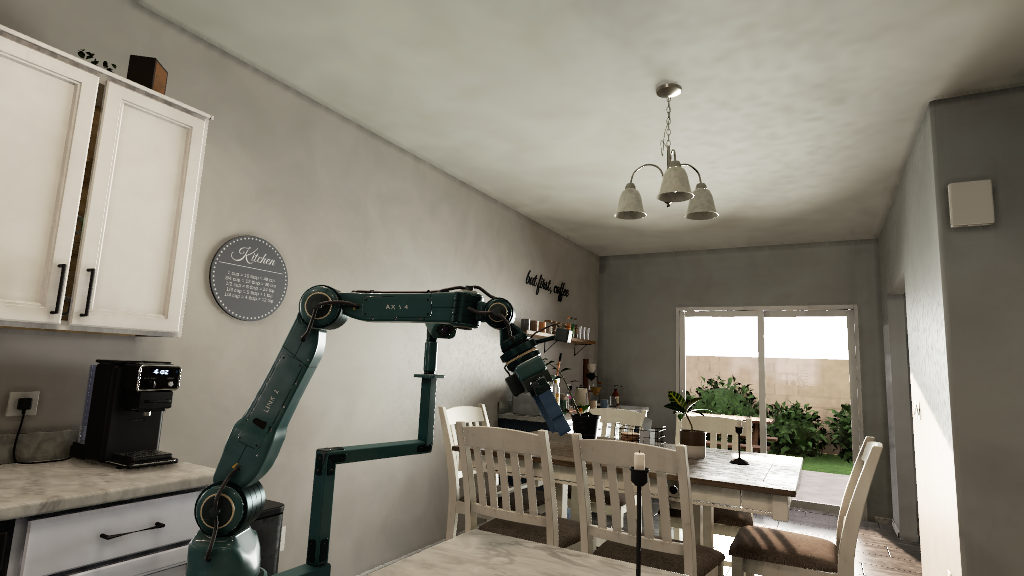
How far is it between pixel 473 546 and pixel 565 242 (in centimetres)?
499.3

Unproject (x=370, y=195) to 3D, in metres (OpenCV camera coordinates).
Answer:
(-0.887, -0.580, 3.441)

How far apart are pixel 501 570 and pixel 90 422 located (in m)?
1.726

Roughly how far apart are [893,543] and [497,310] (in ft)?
17.178

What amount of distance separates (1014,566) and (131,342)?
387.4 cm

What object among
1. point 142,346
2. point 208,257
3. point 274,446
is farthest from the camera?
point 208,257

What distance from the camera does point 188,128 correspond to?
2.135 m

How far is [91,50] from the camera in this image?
2.136 m

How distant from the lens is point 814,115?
9.872 ft

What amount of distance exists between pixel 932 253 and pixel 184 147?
356.6 centimetres

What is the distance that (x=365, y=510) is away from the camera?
3.315 m

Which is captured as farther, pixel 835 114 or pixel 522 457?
pixel 835 114

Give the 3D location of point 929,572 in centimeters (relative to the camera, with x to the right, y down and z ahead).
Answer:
(252.6, 172.1, 332.1)

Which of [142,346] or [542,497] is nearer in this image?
[142,346]

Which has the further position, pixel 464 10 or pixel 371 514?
pixel 371 514

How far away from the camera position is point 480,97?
2.968m

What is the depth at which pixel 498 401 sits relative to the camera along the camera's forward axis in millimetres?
4702

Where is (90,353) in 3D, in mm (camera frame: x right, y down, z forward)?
(-1613, 251, 2100)

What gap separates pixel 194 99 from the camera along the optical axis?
2.485 meters

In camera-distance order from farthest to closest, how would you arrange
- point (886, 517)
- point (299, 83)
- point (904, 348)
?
point (886, 517) > point (904, 348) > point (299, 83)

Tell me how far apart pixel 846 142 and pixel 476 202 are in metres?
2.607

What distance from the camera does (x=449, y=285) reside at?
413.9 cm

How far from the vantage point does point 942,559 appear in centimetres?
291.4
